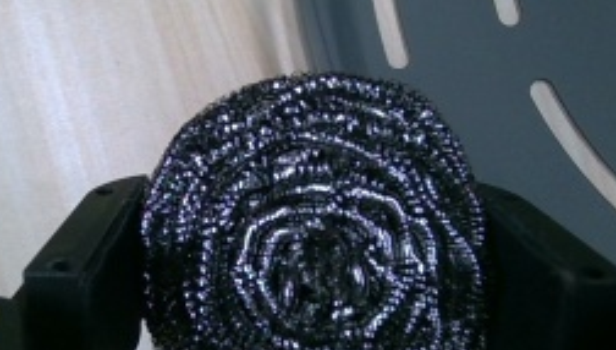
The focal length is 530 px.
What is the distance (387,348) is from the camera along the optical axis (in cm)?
6.7

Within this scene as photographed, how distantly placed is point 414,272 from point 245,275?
21mm

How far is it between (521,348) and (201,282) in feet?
0.143

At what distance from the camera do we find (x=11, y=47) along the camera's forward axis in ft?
0.600

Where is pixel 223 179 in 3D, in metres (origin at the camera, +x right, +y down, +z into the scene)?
(-0.011, 0.001, 0.068)

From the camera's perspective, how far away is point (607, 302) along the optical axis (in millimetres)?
67

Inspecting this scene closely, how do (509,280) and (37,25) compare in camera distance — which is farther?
(37,25)

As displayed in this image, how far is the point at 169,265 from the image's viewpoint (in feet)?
0.226

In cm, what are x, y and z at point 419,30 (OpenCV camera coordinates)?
(3.8, -5.0, 18.9)

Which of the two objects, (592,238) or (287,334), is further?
(592,238)

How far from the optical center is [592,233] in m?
0.190

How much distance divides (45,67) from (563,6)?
0.183m

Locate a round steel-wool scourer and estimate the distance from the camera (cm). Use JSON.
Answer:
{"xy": [314, 255], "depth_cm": 6.7}

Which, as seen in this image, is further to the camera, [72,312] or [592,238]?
[592,238]

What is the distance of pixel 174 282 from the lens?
69 millimetres

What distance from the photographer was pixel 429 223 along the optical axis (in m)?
0.068

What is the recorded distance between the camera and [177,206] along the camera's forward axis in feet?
0.226

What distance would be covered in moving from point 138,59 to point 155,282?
13.4 centimetres
